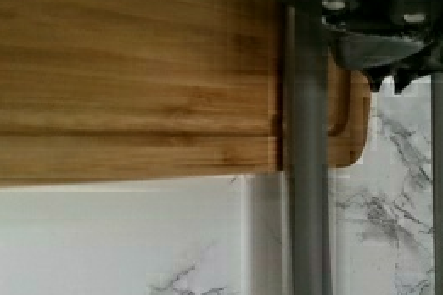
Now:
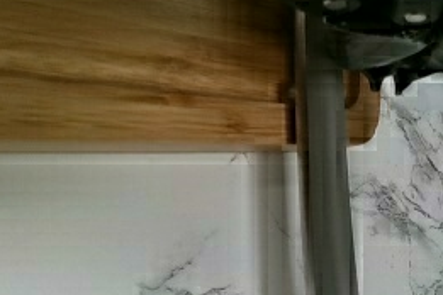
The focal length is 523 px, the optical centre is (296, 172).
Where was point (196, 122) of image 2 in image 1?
[196, 158]
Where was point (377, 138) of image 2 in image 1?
[369, 153]
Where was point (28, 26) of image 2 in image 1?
[61, 93]
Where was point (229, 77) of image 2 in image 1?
[227, 117]
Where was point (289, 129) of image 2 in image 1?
[278, 159]
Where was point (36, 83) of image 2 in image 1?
[67, 138]
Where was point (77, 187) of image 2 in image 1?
[100, 210]
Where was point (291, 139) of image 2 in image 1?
[279, 167]
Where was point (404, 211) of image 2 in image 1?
[394, 218]
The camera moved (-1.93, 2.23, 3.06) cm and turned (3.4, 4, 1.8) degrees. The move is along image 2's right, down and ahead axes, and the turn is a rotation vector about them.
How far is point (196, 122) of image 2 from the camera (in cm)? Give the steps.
In image 1: (196, 158)
Lens distortion: small
With the camera's turn undone = (196, 158) rotated by (-3.4, -4, -1.8) degrees = (158, 193)
Shift in y = 193 - 122 = 71 px
Pixels from centre = 193 - 172 = 21 px
Depth = (focal length × move down - pixels from centre × move ahead) / shift = (523 × 2.23 - 21 × 3.06) / 71 = (1166.29 - 64.26) / 71 = 1102.03 / 71 = 15.5 cm
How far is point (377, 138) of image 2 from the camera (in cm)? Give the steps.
In image 1: (369, 153)
Lens distortion: small
With the camera's turn undone = (369, 153) rotated by (-3.4, -4, -1.8) degrees = (332, 182)
Shift in x = 332 - 377 = -45 px
Pixels from centre = 332 - 296 = 36 px
Depth = (focal length × move right - pixels from centre × move ahead) / shift = (523 × (-1.93) - 36 × 3.06) / (-45) = (-1009.39 - 110.16) / (-45) = -1119.55 / (-45) = 24.9 cm
